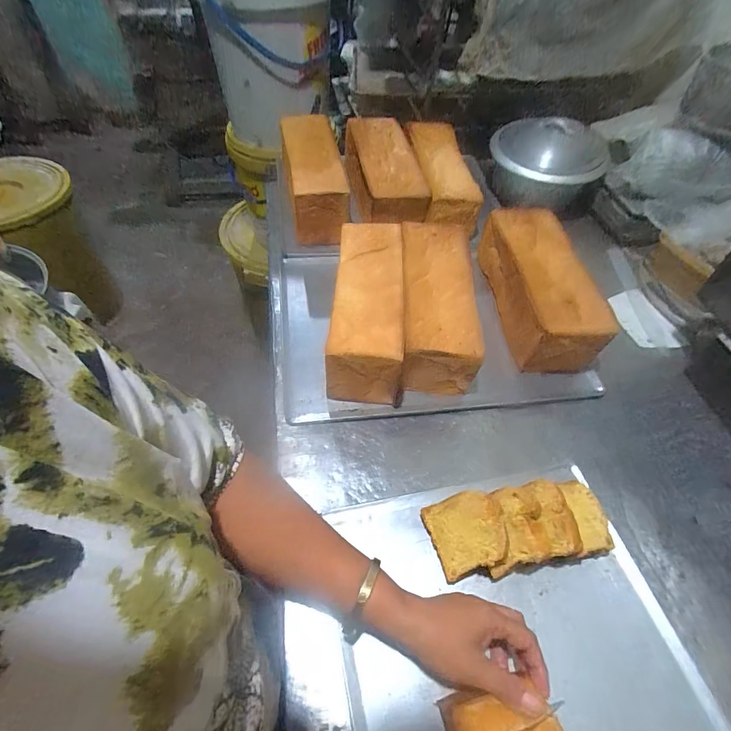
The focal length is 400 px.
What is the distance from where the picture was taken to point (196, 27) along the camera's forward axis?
1173 mm

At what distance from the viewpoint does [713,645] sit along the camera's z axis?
1.328 ft

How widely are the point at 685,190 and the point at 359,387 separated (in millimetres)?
654

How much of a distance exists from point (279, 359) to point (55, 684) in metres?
0.455

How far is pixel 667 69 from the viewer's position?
808 mm

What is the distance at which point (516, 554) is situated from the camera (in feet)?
1.299

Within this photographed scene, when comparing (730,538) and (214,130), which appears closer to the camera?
(730,538)

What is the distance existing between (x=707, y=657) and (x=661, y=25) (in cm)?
96.3

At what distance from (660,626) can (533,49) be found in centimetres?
88.9

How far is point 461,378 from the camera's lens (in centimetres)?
52.8

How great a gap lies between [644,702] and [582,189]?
0.770 meters

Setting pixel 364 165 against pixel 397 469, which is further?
pixel 364 165

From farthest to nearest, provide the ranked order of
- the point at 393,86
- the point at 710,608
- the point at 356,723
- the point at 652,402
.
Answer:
the point at 393,86 > the point at 652,402 > the point at 710,608 > the point at 356,723

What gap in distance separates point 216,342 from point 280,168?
4.214 ft

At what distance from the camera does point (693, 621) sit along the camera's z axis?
0.416 m

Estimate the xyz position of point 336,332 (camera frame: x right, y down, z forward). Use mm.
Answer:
(-36, -40, 495)

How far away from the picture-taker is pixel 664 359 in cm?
62.9

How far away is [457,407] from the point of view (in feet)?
1.789

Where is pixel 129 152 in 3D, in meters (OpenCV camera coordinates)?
(-1.276, -1.143, 2.126)

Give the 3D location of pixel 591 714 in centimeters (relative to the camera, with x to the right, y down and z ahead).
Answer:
(20.5, 31.9, 35.7)

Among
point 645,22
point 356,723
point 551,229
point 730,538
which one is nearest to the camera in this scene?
point 356,723

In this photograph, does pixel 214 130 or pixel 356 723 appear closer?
pixel 356 723

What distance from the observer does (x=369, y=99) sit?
124.8cm
